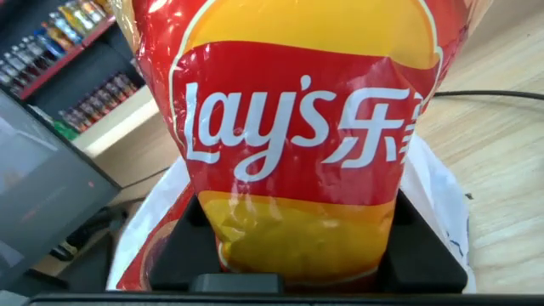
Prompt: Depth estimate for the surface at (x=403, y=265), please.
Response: Around 7.2 centimetres.

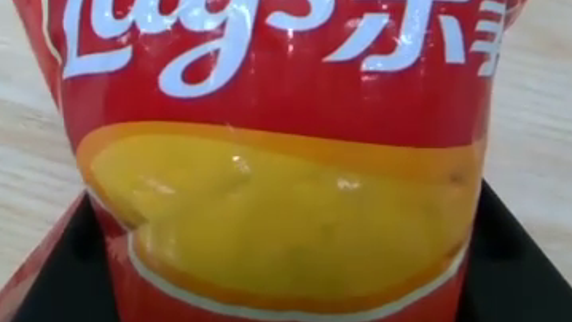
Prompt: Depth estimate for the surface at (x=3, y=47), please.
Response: Around 26.3 centimetres.

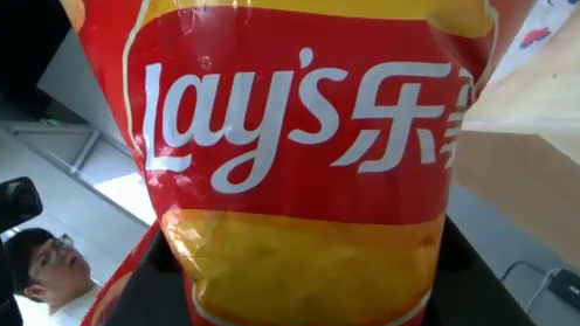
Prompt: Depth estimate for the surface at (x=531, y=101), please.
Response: Around 41.5 centimetres.

